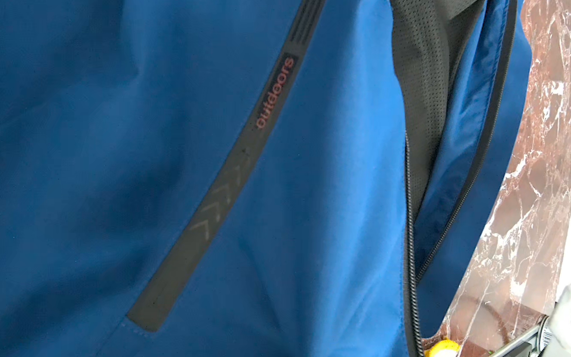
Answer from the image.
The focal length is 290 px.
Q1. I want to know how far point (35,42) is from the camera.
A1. about 101mm

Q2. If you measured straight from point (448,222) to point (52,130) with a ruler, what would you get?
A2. about 235mm

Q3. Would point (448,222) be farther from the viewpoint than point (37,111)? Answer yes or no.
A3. yes

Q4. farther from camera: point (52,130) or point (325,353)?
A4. point (52,130)

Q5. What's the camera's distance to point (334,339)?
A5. about 80mm

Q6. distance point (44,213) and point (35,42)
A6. about 50mm

